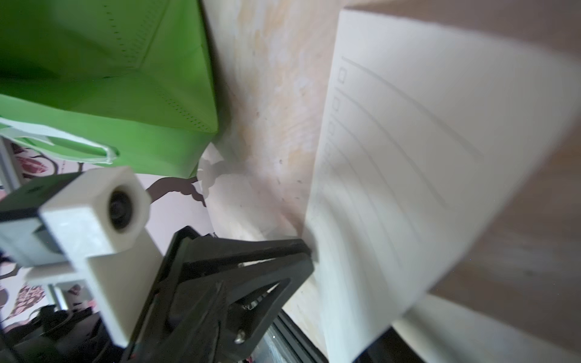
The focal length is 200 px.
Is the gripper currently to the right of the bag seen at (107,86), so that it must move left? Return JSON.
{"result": true}
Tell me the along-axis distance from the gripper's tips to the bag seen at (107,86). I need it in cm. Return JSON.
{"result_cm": 10.6}
